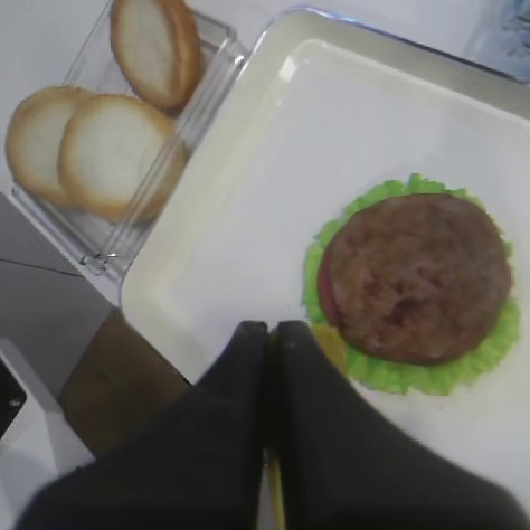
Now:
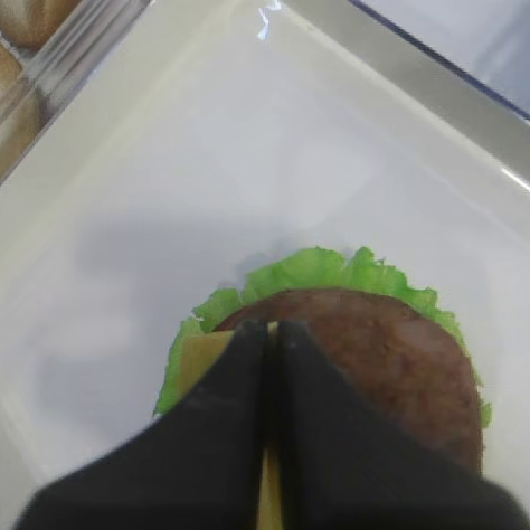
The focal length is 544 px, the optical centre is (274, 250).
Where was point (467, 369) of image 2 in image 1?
[486, 219]
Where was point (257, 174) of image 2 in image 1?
[334, 153]
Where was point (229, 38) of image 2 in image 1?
[298, 73]
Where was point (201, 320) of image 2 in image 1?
[319, 241]
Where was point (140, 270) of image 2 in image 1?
[268, 232]
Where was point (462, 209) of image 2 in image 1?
[473, 141]
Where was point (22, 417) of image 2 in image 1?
[208, 345]
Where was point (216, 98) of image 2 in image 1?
[297, 113]
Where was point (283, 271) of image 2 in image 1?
[364, 200]
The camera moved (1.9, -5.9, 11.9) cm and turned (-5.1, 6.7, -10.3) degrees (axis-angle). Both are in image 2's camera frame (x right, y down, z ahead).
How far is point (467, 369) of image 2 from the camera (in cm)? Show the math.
In image 1: (486, 219)
Lens distortion: small
Corrected for the turn = (486, 219) rotated by (5.1, -6.7, 10.3) degrees = (423, 204)
Parallax in y = 204 - 369 = -165 px
Pixels from centre = 204 - 250 = -46 px
Depth = (focal length * move down - pixels from centre * move ahead) / parallax = (544 * (-5.9) - (-46) * 11.9) / (-165) = (-3209.6 - (-547.4)) / (-165) = -2662.2 / (-165) = 16.1 cm
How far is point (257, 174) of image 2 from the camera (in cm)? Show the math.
In image 1: (334, 153)
Lens distortion: small
Corrected for the turn = (334, 153) rotated by (5.1, -6.7, 10.3) degrees = (292, 110)
Parallax in y = 110 - 174 = -64 px
Pixels from centre = 110 - 250 = -140 px
Depth = (focal length * move down - pixels from centre * move ahead) / parallax = (544 * (-5.9) - (-140) * 11.9) / (-64) = (-3209.6 - (-1666)) / (-64) = -1543.6 / (-64) = 24.1 cm
